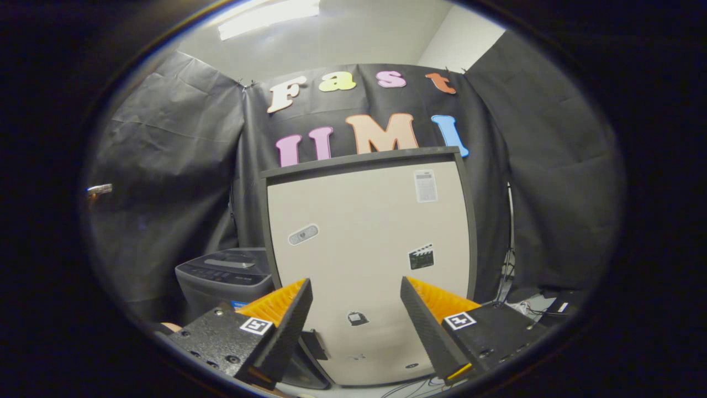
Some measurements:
Measured from the camera, the surface at column 406, row 108 is 84 cm away.
Between the washing machine lid at column 367, row 260 and the surface at column 357, row 130, the greater distance from the camera belongs to the surface at column 357, row 130.
The depth of the surface at column 355, row 286 is 27 cm.
